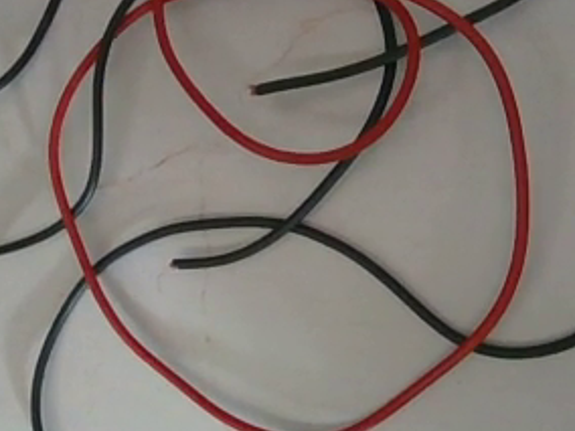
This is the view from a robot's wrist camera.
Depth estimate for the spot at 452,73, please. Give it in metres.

It's 0.225 m away.

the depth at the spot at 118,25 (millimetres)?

I'd estimate 243 mm.

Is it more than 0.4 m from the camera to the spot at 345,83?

No.

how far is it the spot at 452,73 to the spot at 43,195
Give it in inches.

They're about 5.2 in apart.

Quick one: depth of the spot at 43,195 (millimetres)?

Somewhere near 253 mm.

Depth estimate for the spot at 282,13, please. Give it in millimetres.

Around 236 mm.

